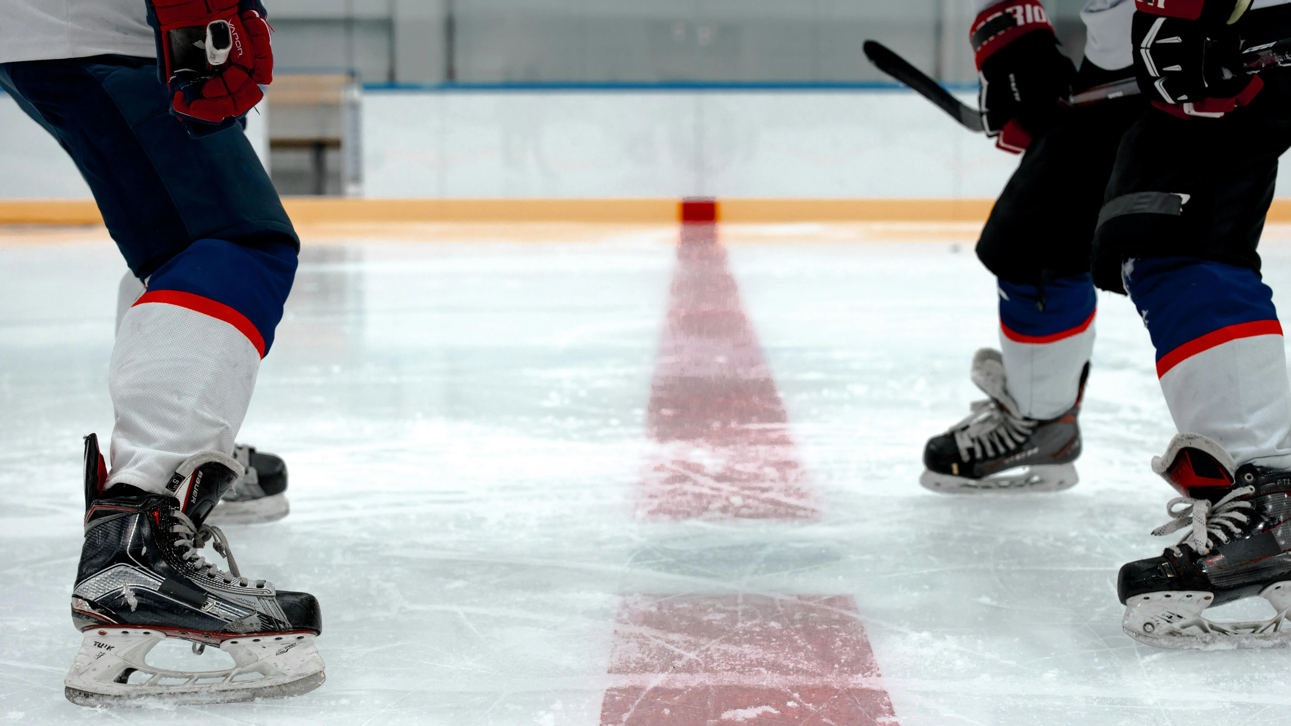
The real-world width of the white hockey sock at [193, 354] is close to 0.2 m.
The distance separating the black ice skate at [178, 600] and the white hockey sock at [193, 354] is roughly 0.3 m.
